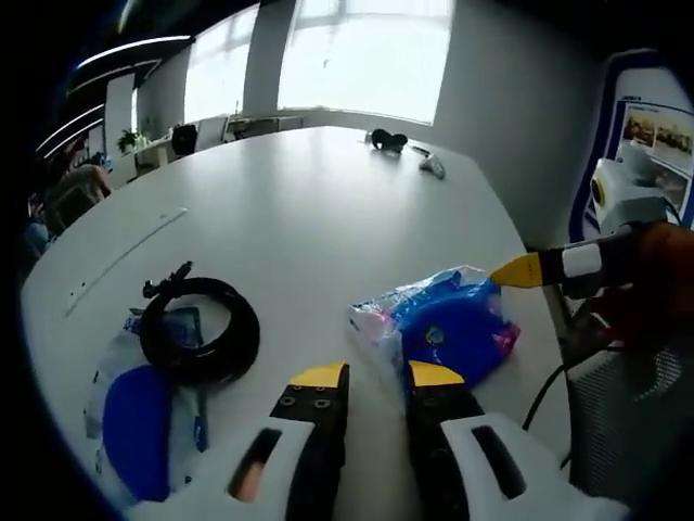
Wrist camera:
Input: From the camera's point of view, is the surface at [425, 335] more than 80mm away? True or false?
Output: true
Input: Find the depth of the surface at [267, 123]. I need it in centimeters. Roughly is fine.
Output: Around 186cm.
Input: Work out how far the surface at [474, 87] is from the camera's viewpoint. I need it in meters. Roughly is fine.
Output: 1.40m or so.
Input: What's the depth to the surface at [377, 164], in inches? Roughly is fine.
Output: It's about 24in away.
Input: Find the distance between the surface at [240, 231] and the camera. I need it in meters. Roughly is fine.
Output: That's 0.26m.
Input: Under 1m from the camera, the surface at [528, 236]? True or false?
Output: false
